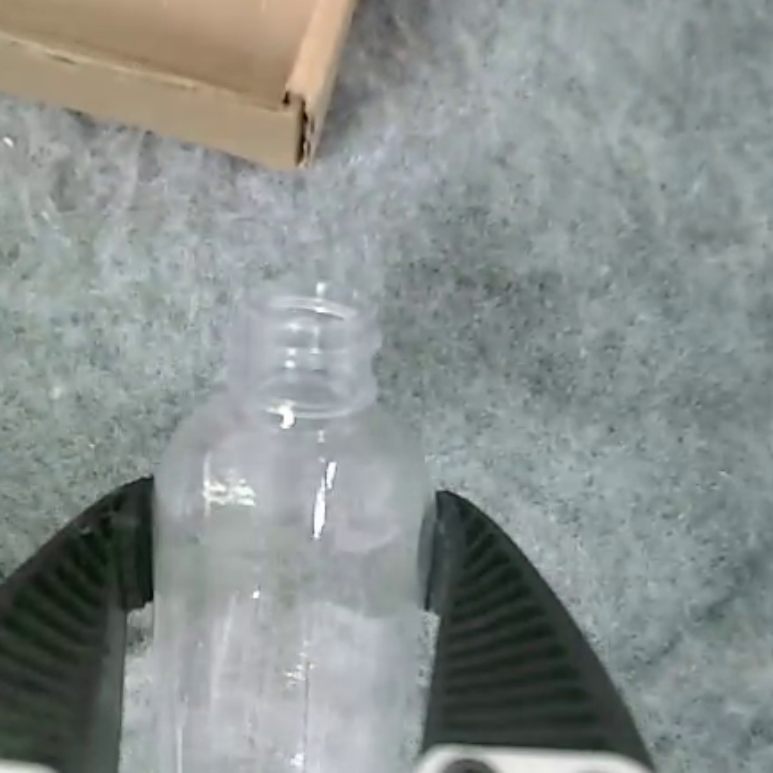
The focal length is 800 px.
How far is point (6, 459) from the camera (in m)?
0.181
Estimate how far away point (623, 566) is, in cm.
18.5
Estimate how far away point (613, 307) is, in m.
0.177
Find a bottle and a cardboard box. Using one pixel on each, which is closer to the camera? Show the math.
Bottle: at (293, 490), depth ~ 13.4 cm
Cardboard box: at (202, 49), depth ~ 17.0 cm
Comparison: 13.4 < 17.0
Closer to the camera: bottle
